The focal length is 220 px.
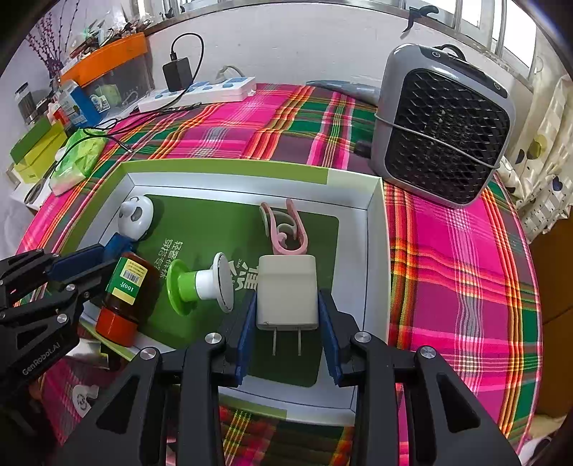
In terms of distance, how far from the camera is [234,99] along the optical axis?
11.80 inches

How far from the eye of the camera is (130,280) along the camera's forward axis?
10.6cm

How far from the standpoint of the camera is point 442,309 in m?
0.119

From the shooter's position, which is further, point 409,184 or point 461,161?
point 409,184

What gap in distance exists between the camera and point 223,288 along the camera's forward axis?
0.366ft

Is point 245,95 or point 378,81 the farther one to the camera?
point 378,81

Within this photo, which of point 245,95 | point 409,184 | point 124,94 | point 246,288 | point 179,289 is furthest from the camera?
point 124,94

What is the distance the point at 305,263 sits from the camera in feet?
0.393

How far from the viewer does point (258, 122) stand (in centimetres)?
25.6

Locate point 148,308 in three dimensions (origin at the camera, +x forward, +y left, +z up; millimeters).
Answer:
(122, 91, -45)

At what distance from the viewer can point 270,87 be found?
0.340 m

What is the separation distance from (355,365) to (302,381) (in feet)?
0.168

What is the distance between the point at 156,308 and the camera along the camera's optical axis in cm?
12.5

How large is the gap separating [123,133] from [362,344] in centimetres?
45.8

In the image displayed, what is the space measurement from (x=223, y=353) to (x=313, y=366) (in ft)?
0.194

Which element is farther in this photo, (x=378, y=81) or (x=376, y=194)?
(x=378, y=81)

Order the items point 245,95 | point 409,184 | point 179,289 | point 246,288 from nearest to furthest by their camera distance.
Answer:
point 179,289 → point 246,288 → point 409,184 → point 245,95

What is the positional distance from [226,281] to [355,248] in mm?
88

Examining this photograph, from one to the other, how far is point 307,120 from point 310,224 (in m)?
0.174

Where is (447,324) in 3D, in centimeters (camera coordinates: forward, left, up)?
(11.3, -11.1, -5.8)

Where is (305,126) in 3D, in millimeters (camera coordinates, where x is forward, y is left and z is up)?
(246, -25, 141)

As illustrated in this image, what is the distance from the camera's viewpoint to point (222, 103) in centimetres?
30.7

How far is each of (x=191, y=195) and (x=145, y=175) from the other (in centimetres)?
6.1
